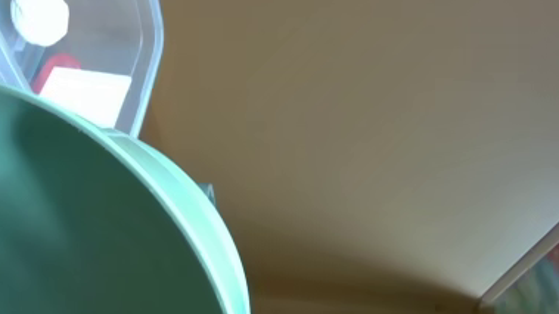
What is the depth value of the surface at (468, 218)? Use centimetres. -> 92.2 centimetres
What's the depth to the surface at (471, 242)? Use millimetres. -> 984 millimetres
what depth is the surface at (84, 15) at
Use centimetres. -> 37.2 centimetres
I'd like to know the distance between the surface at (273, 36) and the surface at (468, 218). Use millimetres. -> 538 millimetres
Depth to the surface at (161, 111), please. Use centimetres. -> 74.4 centimetres
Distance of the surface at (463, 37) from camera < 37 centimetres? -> no
